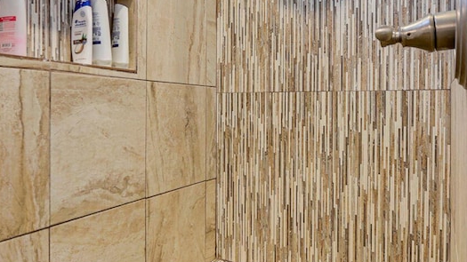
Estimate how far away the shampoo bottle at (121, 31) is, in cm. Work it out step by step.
Edges: (120, 3), (119, 67)
Actual size: about 20.2 cm
Size in the image = sqrt((120 - 119)^2 + (67 - 3)^2) = 64 px
Focal length: about 420 px
Depth = focal length * actual size / size in the image = 420 * 20.2 / 64 = 132.6 cm
